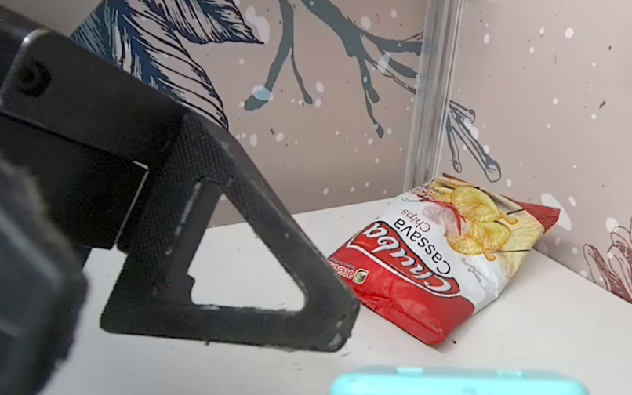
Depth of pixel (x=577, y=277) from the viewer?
63.3 centimetres.
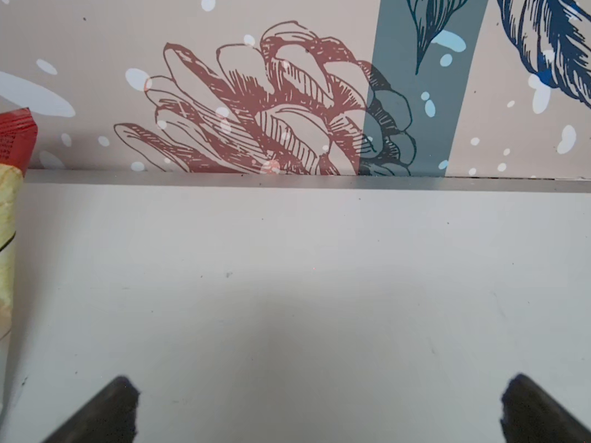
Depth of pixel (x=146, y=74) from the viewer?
29.7 centimetres.
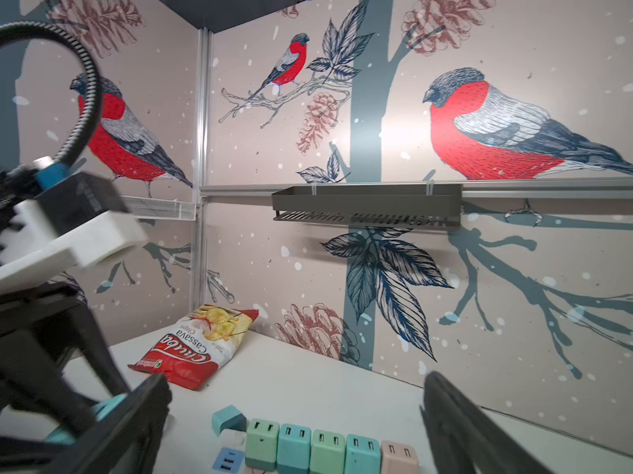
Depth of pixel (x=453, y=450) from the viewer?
8.4 centimetres.
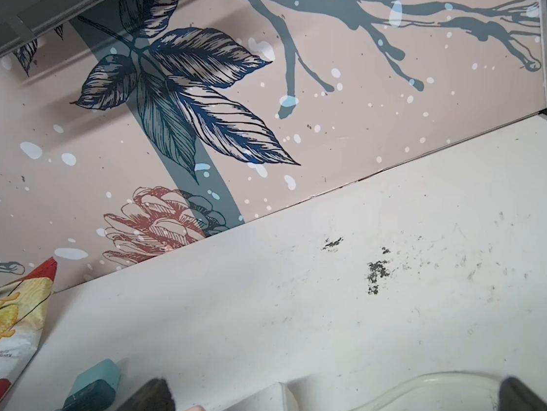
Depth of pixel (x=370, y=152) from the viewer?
55.3 centimetres.
